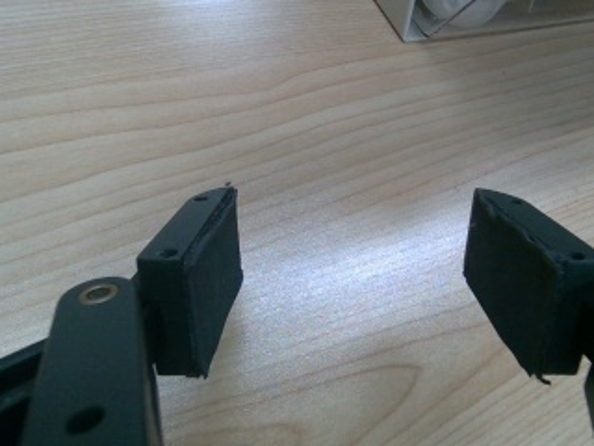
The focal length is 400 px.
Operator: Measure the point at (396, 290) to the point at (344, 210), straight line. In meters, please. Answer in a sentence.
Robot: From the point at (396, 290) to the point at (344, 210) it is 0.034 m.
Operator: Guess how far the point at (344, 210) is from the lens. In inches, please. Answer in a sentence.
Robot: From the lens, the point at (344, 210) is about 5.7 in away.
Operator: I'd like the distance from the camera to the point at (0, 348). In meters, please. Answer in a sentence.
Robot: The point at (0, 348) is at a depth of 0.114 m.
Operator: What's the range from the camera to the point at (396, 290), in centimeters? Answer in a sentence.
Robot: The distance between the lens and the point at (396, 290) is 13.3 cm.
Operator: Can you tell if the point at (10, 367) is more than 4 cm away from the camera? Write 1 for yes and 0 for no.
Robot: 1
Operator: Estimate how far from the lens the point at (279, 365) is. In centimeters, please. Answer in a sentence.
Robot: The distance between the lens and the point at (279, 365) is 11.8 cm.
